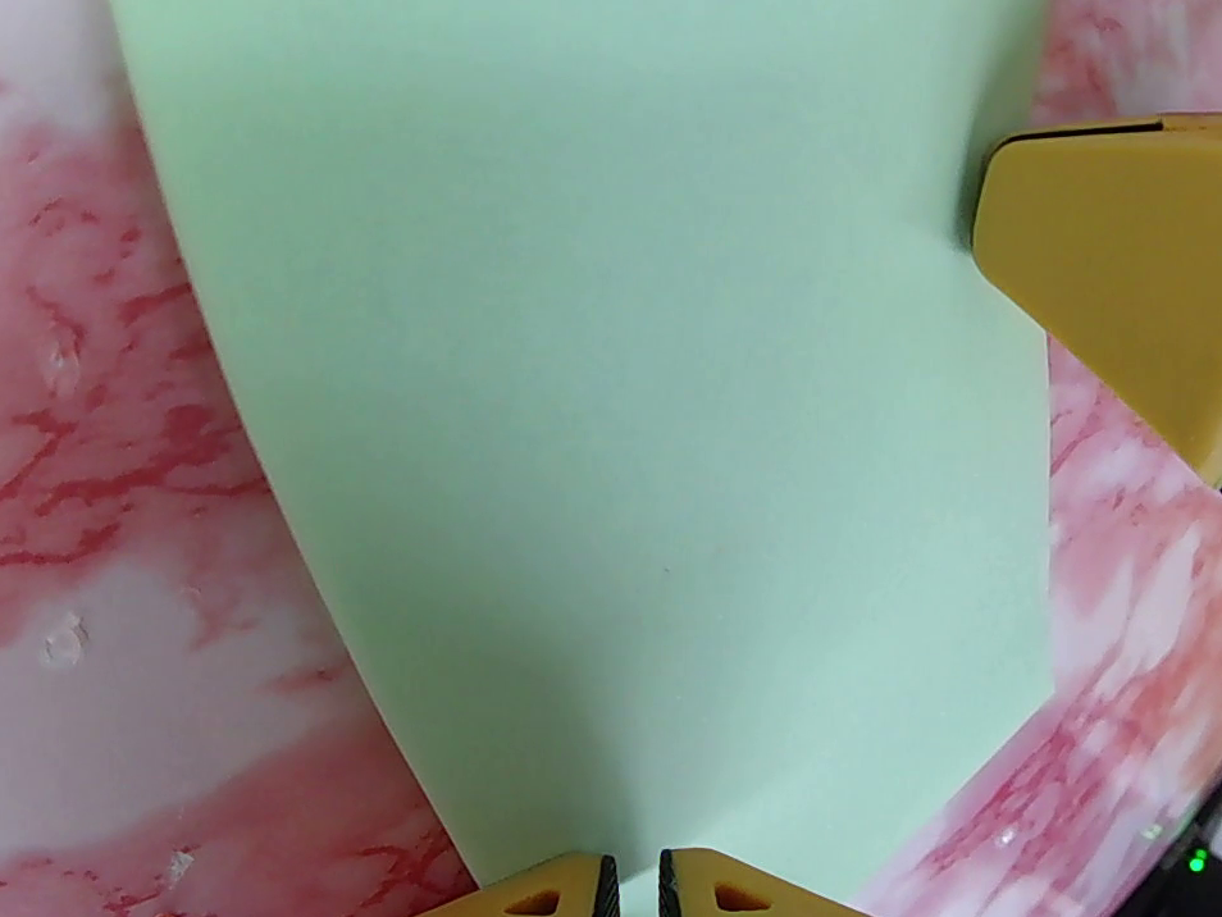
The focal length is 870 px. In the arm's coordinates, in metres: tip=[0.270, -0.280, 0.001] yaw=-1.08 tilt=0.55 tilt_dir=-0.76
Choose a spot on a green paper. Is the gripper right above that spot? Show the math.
Green paper: pixel (565, 129)
Going straight down, the gripper lands at: (583, 854)
Error right in the picture: about -0.004 m
Error up in the picture: about 0.076 m
Picture right, in the arm's axes = (cos(yaw), sin(yaw)) = (cos(-1.08), sin(-1.08)) = (0.471, -0.882)
Picture up, in the arm's axes = (-sin(yaw), cos(yaw)) = (0.882, 0.471)
Move = error right * picture right + error up * picture up = -0.004 * (0.471, -0.882) + 0.076 * (0.882, 0.471) = (0.065, 0.039) m
New position = tip + move = (0.270, -0.280) + (0.065, 0.039) = (0.335, -0.241) m
Distance to move = sqrt(0.065^2 + 0.039^2) = 0.076 m
Lined up (within 0.02 m)? 0.076 >= 0.02, so no
